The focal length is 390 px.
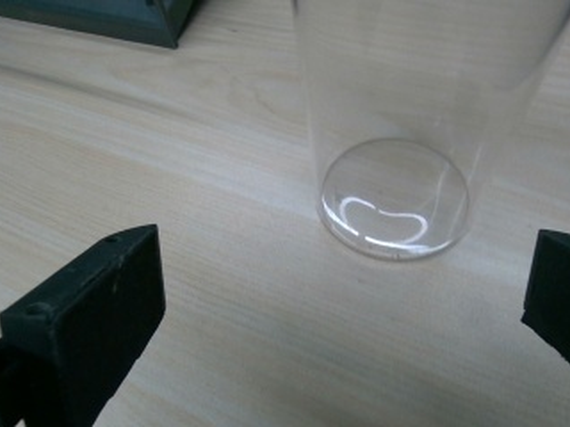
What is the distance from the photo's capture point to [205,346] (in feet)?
0.446

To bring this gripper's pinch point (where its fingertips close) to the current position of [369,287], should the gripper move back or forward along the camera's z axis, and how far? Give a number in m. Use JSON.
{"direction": "forward", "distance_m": 0.027}

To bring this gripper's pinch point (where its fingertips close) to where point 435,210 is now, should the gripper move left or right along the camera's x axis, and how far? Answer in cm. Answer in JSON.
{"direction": "right", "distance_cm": 3.4}

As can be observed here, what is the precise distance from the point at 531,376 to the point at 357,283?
0.202 ft

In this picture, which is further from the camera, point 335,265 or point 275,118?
point 275,118

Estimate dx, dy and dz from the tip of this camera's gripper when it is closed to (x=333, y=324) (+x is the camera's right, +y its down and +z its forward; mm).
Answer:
(2, 32, 22)

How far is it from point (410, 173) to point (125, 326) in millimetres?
85

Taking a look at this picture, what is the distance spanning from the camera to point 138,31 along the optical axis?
23.9 cm

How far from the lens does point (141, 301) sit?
0.079 meters

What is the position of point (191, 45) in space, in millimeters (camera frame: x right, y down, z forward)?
(-56, -102, 237)

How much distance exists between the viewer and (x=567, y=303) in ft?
0.241

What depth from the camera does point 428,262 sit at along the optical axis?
140mm

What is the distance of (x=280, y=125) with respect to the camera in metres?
0.189

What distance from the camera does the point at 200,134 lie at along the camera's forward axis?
0.194 metres

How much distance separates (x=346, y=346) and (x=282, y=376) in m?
0.023

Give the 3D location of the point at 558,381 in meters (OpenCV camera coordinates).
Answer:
(0.084, 0.052, 0.114)

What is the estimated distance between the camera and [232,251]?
15.5 cm

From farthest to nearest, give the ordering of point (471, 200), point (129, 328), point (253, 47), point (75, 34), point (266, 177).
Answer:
point (75, 34) → point (253, 47) → point (266, 177) → point (471, 200) → point (129, 328)

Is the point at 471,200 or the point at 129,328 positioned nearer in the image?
the point at 129,328

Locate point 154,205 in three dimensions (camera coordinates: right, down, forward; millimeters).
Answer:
(-57, -3, 173)

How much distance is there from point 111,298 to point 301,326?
7.9 cm

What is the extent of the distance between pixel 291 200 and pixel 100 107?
12.6cm

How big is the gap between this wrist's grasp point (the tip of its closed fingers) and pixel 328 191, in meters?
0.030

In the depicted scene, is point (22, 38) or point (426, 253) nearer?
point (426, 253)

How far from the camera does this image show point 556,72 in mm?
184

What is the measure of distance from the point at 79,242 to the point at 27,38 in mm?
184

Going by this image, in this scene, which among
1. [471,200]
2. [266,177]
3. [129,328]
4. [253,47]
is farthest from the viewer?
[253,47]
